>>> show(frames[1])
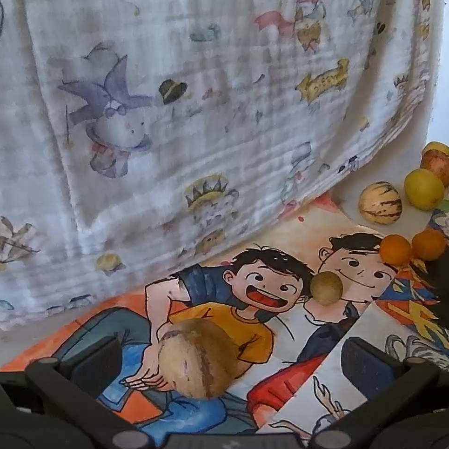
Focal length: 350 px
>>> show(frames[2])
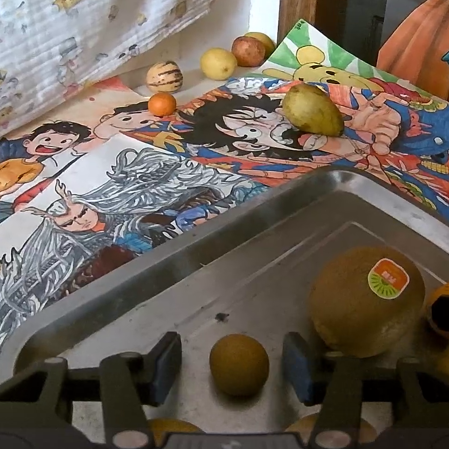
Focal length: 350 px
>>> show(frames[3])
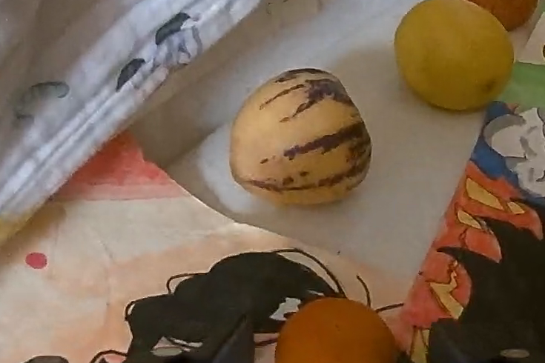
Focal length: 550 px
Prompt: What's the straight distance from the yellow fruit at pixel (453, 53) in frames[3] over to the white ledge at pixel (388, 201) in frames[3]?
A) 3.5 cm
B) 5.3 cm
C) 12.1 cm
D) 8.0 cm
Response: D

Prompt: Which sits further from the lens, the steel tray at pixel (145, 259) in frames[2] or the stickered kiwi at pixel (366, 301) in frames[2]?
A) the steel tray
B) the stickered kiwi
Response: A

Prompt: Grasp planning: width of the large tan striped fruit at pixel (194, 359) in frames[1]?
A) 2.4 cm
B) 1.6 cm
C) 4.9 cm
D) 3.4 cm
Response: C

